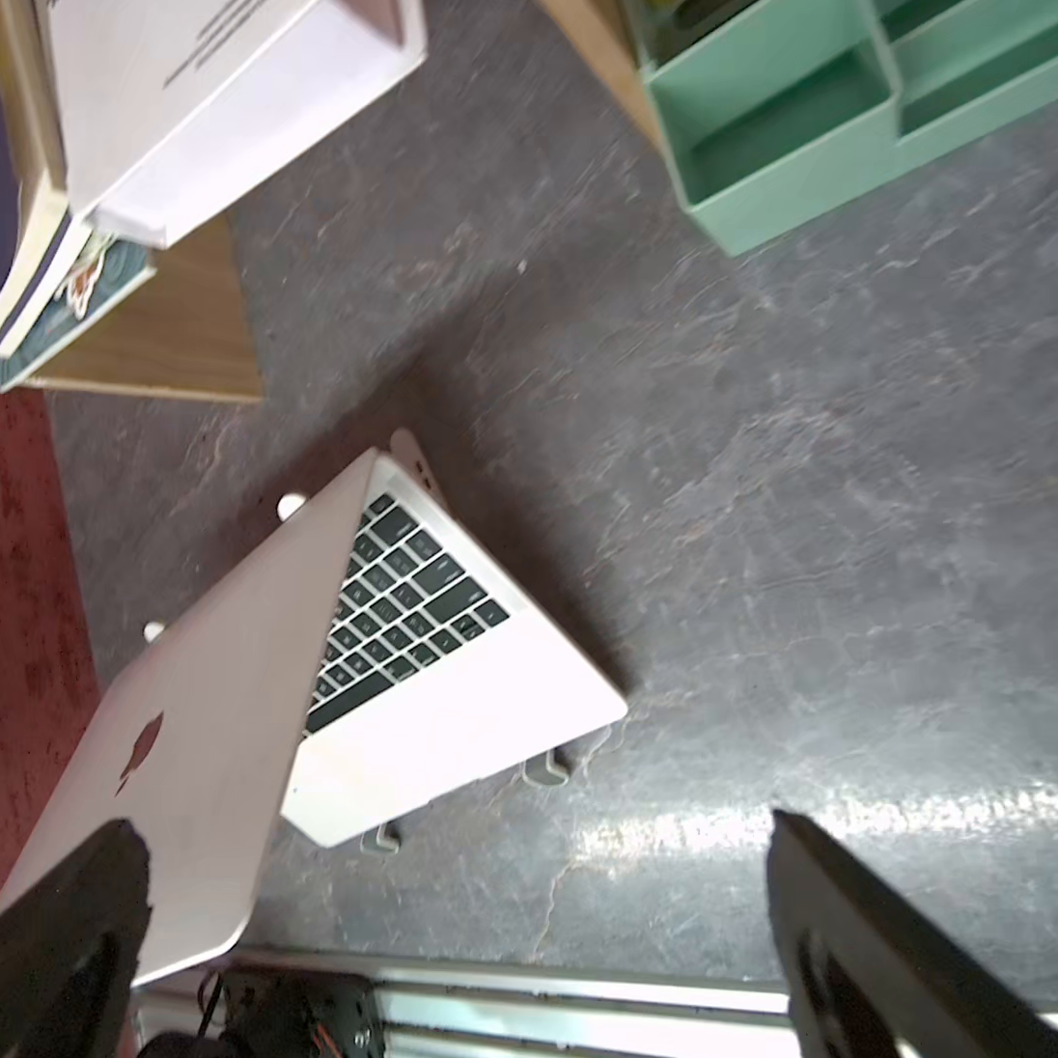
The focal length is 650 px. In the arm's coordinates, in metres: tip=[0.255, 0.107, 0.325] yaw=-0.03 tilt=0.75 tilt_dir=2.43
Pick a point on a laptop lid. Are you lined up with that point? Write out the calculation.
Laptop lid: at (182, 758)
Going straight down, the gripper lands at: (789, 584)
Offset right in the picture ≈ -0.195 m
Offset up in the picture ≈ -0.060 m
Picture right, in the arm's axes = (cos(yaw), sin(yaw)) = (cos(-0.03), sin(-0.03)) = (1.000, -0.030)
Picture up, in the arm's axes = (-sin(yaw), cos(yaw)) = (0.030, 1.000)
Move = offset right × picture right + offset up × picture up = -0.195 × (1.000, -0.030) + (-0.060) × (0.030, 1.000) = (-0.197, -0.054) m
Goal = tip + move = (0.255, 0.107) + (-0.197, -0.054) = (0.058, 0.053) m
Length of the move = √((-0.197)² + (-0.054)²) = 0.204 m
Lined up (within 0.02 m)? 0.204 ≥ 0.02, so no
